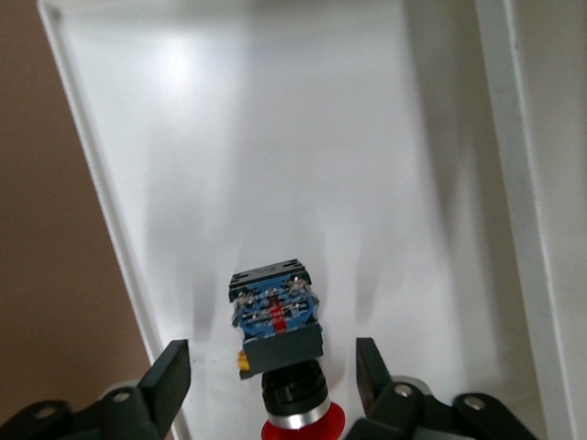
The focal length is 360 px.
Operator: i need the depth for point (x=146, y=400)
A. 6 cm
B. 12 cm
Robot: B.
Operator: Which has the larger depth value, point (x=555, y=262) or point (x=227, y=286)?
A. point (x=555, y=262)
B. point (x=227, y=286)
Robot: B.
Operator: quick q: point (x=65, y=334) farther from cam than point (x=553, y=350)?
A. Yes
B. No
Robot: A.
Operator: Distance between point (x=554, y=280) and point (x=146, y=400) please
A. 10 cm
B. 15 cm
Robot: B.
